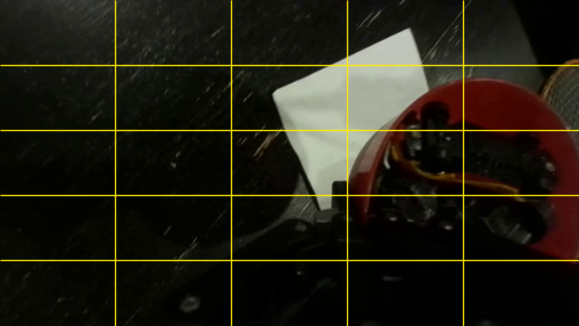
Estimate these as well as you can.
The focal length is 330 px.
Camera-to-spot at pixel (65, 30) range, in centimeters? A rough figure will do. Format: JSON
{"value_cm": 19}
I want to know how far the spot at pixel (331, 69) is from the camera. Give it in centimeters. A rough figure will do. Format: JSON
{"value_cm": 28}
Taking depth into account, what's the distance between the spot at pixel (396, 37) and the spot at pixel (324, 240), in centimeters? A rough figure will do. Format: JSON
{"value_cm": 26}
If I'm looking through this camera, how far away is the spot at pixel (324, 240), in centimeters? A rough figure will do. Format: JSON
{"value_cm": 12}
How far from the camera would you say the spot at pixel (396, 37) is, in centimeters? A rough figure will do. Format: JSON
{"value_cm": 31}
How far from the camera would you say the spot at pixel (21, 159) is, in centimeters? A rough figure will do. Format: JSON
{"value_cm": 19}
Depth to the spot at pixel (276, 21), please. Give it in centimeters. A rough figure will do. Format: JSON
{"value_cm": 26}
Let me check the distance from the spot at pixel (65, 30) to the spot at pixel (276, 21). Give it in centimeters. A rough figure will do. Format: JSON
{"value_cm": 14}
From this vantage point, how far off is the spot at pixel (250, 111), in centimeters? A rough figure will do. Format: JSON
{"value_cm": 25}
